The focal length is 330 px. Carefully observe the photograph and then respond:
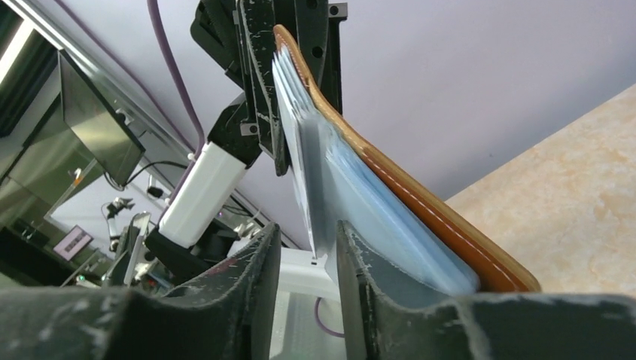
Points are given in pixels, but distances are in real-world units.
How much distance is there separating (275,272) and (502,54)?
2.127 feet

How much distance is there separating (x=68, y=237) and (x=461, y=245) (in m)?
3.928

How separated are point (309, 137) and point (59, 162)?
15.275 ft

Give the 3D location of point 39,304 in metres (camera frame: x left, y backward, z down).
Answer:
(0.028, -0.033, 0.013)

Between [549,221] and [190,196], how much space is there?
0.517 meters

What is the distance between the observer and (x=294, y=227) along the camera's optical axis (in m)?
0.815

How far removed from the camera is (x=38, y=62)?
10.300 ft

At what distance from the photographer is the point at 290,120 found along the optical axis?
0.135 meters

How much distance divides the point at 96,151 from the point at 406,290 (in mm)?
847

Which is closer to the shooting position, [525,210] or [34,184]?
[525,210]

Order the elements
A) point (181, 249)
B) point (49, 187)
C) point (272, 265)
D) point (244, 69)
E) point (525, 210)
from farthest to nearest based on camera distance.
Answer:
point (49, 187), point (525, 210), point (181, 249), point (244, 69), point (272, 265)

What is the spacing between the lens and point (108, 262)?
325.2 cm

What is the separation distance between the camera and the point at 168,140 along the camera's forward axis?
71.1 centimetres

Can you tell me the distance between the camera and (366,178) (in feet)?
0.355

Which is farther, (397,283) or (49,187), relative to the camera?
(49,187)

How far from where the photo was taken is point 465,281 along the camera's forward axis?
9.2 cm

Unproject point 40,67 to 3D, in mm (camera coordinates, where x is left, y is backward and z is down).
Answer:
(2765, -3207, -1119)

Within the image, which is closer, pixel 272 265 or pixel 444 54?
pixel 272 265

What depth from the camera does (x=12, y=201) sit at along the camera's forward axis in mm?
3761

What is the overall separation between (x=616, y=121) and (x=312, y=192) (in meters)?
0.630

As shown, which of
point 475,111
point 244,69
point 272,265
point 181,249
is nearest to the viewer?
point 272,265

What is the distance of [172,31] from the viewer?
620mm

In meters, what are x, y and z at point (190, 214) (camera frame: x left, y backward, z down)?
(0.166, -0.422, 0.045)
